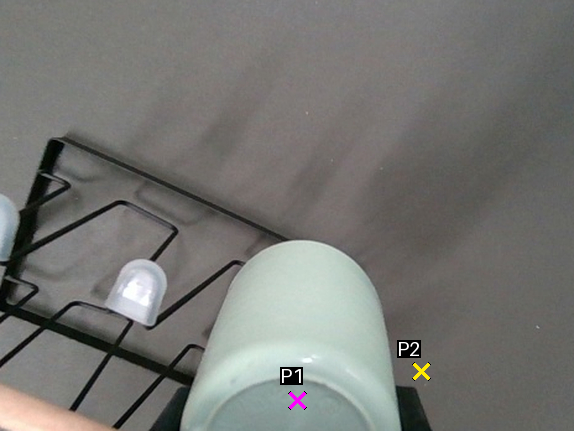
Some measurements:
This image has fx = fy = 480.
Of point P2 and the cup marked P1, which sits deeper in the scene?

point P2

